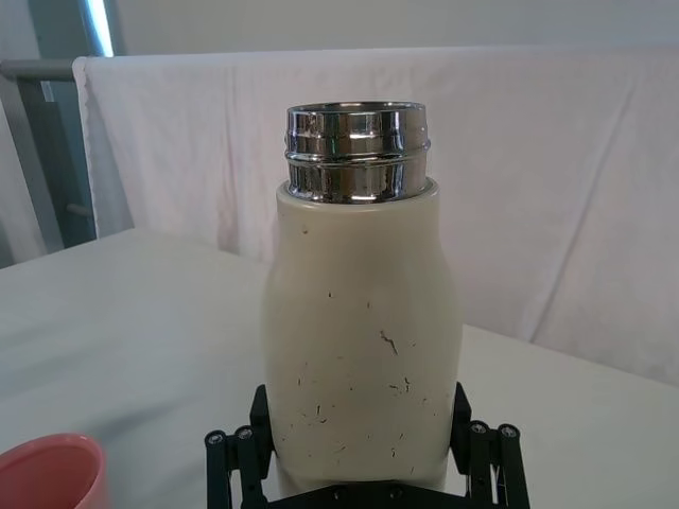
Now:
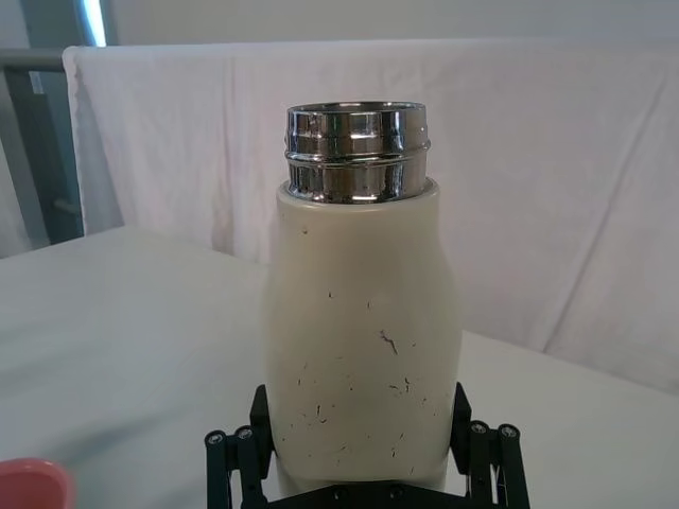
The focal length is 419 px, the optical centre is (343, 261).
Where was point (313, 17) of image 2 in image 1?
[309, 25]
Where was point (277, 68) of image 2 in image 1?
[275, 75]
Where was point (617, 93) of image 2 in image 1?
[592, 96]
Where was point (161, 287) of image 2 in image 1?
[172, 286]
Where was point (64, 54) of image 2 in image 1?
[74, 65]
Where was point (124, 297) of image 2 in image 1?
[138, 296]
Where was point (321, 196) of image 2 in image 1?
moved
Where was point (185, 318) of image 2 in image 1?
[194, 314]
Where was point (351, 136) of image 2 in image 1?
moved
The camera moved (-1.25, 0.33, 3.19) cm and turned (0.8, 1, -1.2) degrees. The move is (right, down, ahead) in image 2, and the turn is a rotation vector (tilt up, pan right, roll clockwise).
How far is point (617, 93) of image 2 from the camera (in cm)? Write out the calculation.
In image 1: (592, 96)
Lens distortion: small
With the camera's turn undone = (592, 96) rotated by (-0.8, -1, 1.2) degrees = (584, 109)
Shift in x = 584 - 617 = -33 px
Pixels from centre = 584 - 343 = 241 px
Depth = (focal length * move right - pixels from centre * move ahead) / shift = (419 * (-1.25) - 241 * 3.19) / (-33) = (-523.75 - 768.79) / (-33) = -1292.54 / (-33) = 39.2 cm
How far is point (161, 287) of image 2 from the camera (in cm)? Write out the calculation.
In image 1: (172, 286)
Lens distortion: small
With the camera's turn undone = (172, 286) rotated by (-0.8, -1, 1.2) degrees = (163, 288)
Shift in x = 163 - 161 = 2 px, too small to triangulate
Depth by eye ≈ 55.0 cm
